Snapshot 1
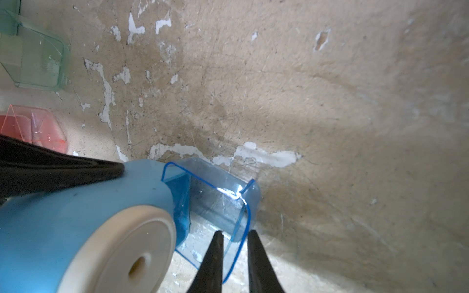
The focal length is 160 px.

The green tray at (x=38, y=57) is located 11.0 in from the end effector's fingertips.
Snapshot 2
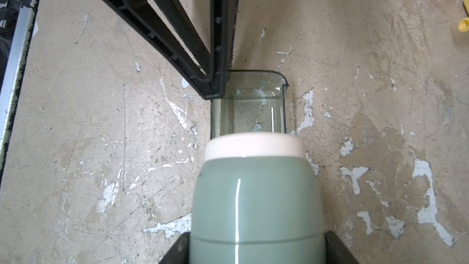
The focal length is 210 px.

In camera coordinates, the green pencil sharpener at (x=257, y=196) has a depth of 2.9 in.
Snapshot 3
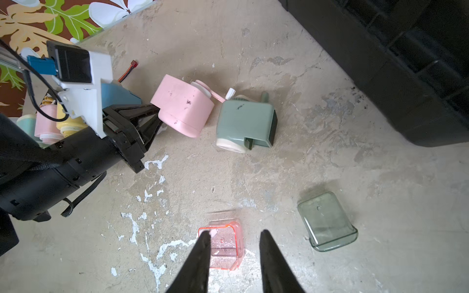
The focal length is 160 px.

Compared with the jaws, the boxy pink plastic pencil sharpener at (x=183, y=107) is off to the left.
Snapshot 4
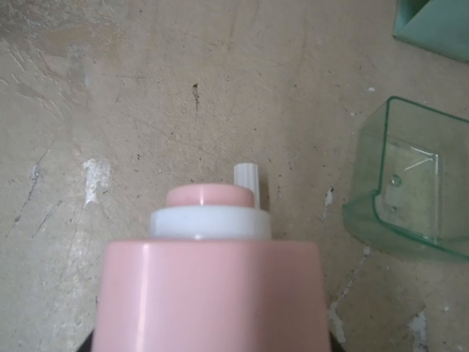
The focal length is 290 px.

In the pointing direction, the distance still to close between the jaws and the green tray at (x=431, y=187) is 2.9 in.
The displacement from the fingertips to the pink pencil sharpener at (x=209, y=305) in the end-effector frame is 0.0 in to the right, 1.5 in up and 0.9 in back.
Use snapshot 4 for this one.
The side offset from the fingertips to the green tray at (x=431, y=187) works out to 4.7 in to the right.
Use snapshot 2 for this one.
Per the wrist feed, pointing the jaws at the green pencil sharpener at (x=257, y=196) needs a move up.
